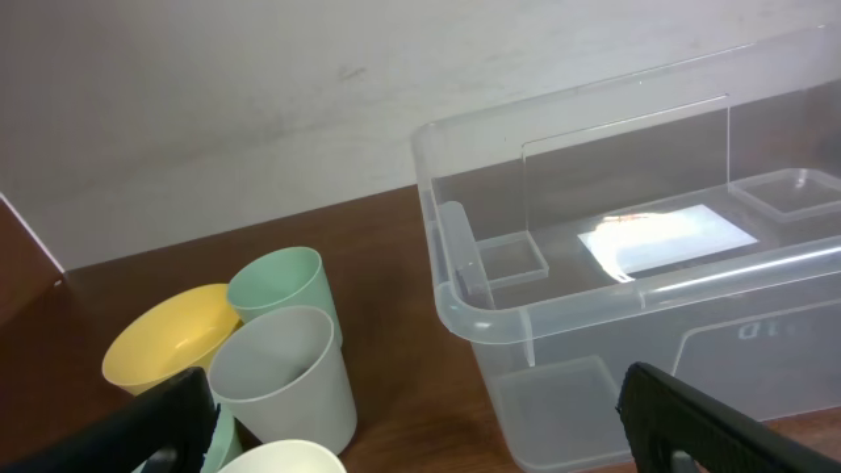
The container at (552, 111) sits 33.7 cm from the gripper's fingertips.
